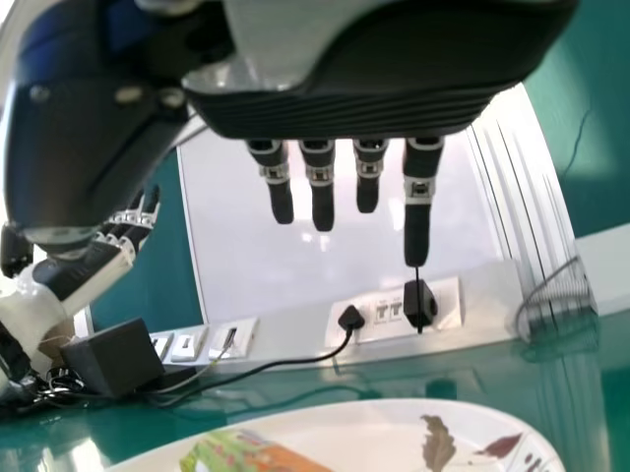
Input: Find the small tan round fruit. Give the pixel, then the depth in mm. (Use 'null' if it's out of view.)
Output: null
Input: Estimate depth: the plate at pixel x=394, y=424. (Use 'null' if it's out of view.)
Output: About 260 mm from the camera.
